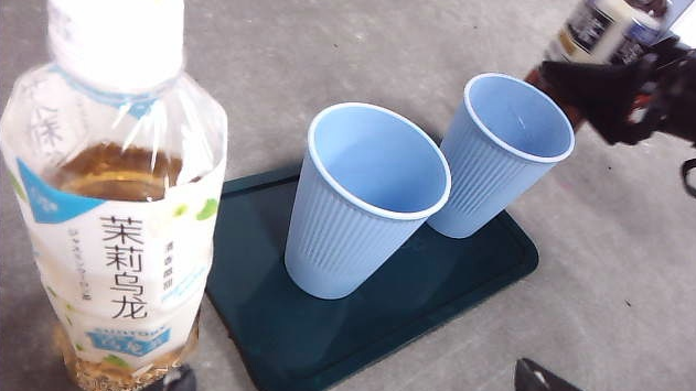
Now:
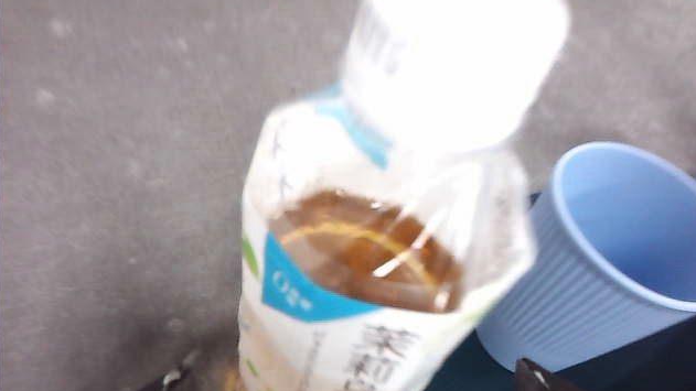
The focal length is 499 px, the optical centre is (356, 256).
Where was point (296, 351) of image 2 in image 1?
[65, 253]
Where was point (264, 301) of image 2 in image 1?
[36, 220]
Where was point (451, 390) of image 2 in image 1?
[266, 316]
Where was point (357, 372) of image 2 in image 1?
[118, 265]
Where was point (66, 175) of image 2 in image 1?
out of view
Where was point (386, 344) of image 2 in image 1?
[123, 233]
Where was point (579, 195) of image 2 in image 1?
[346, 147]
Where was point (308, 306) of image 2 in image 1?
[55, 208]
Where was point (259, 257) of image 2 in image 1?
[20, 181]
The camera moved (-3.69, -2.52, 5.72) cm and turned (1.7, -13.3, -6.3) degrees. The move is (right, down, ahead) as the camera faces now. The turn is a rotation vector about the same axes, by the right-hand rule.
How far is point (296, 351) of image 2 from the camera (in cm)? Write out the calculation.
Match in image 1: (65, 253)
Lens distortion: small
Without the rotation = (65, 253) rotated by (-1.7, 13.3, 6.3) degrees = (205, 245)
Disparity in y = 245 - 351 = -106 px
Pixels from centre = 245 - 256 = -11 px
Depth = (focal length * move down - pixels from centre * move ahead) / disparity = (499 * (-2.52) - (-11) * 5.72) / (-106) = (-1257.48 - (-62.92)) / (-106) = -1194.56 / (-106) = 11.3 cm
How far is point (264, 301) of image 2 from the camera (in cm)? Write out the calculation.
Match in image 1: (36, 220)
Lens distortion: small
Without the rotation = (36, 220) rotated by (-1.7, 13.3, 6.3) degrees = (185, 213)
Disparity in y = 213 - 301 = -88 px
Pixels from centre = 213 - 256 = -43 px
Depth = (focal length * move down - pixels from centre * move ahead) / disparity = (499 * (-2.52) - (-43) * 5.72) / (-88) = (-1257.48 - (-245.96)) / (-88) = -1011.52 / (-88) = 11.5 cm
